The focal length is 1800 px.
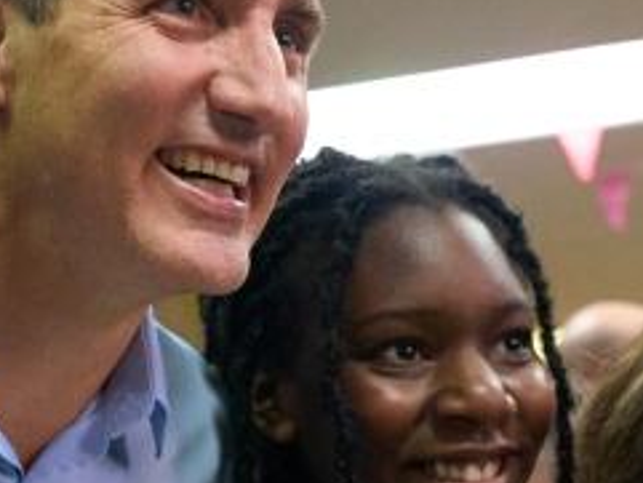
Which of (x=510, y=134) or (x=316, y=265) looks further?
(x=510, y=134)

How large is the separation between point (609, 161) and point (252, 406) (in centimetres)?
470

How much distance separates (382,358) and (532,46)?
12.3 ft

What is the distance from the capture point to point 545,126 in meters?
6.09

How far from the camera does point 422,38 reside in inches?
210

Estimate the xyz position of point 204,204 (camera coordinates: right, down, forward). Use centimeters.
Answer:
(-11, -3, 161)

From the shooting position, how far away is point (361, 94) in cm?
580

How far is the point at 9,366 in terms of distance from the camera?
1.69 m

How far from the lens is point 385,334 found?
1.81 m

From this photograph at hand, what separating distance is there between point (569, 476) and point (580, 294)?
20.8 ft

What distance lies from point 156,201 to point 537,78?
13.9ft

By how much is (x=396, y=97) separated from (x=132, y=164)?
168 inches

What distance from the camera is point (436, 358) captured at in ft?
5.92

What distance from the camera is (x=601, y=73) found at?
5720 mm

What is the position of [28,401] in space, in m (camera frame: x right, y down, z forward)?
(-0.28, 0.15, 1.70)

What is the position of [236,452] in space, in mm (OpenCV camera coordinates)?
(-91, 225, 1913)

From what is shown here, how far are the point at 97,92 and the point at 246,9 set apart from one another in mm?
167

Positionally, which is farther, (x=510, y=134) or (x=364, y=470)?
(x=510, y=134)

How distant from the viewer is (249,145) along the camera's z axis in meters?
1.63

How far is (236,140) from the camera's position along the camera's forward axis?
163 cm
